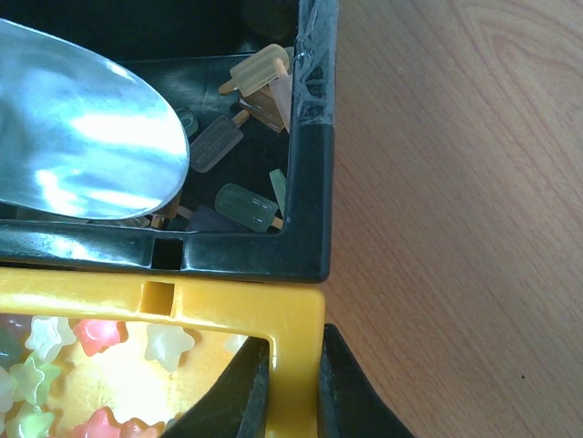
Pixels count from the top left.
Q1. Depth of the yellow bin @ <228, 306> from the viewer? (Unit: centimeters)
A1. Approximately 7 centimetres.

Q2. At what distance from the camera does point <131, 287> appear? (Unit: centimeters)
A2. Approximately 8 centimetres.

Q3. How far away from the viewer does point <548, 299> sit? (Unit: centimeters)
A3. Approximately 14 centimetres.

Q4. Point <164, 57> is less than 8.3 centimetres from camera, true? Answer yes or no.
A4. No.

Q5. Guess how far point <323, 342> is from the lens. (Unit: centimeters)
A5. Approximately 8 centimetres.

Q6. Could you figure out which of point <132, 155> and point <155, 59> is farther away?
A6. Point <155, 59>.

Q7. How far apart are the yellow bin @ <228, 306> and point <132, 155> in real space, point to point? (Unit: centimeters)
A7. Approximately 8 centimetres.

